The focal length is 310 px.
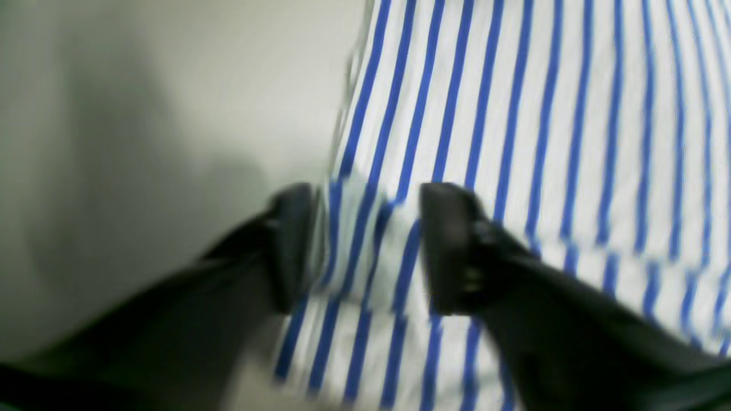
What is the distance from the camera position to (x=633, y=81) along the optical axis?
16.9cm

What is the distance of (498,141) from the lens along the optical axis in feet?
0.555

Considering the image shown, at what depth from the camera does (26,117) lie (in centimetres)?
20.3

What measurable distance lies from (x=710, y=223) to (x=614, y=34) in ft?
0.376

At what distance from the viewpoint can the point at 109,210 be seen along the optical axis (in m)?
0.183

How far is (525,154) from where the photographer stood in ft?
0.547

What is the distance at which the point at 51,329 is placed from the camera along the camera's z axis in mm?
172

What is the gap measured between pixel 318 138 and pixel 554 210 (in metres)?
0.133

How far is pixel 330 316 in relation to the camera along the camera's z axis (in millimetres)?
158

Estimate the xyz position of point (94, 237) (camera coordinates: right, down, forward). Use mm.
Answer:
(-163, 17, 181)

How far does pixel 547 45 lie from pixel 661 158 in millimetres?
86

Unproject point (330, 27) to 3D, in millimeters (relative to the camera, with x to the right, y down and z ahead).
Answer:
(-25, -112, 191)

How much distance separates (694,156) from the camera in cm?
15.9

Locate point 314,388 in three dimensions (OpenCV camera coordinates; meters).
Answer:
(-0.028, 0.089, 0.152)

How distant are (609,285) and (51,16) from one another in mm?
397

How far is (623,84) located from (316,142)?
0.174 metres

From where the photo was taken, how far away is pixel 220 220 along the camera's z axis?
0.175 meters

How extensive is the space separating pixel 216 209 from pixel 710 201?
0.861ft
